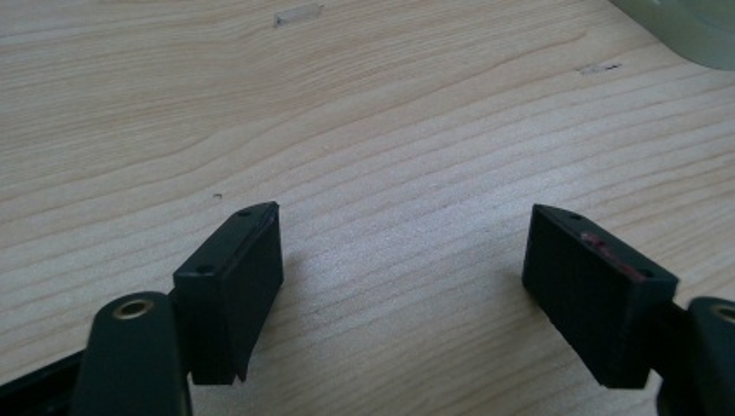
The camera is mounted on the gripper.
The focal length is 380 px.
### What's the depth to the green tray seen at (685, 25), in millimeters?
144 millimeters

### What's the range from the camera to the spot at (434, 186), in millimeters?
120 millimeters

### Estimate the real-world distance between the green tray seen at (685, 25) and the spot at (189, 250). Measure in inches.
7.8 inches

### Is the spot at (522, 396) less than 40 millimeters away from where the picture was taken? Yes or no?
No

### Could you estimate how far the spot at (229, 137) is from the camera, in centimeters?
12.9 centimeters

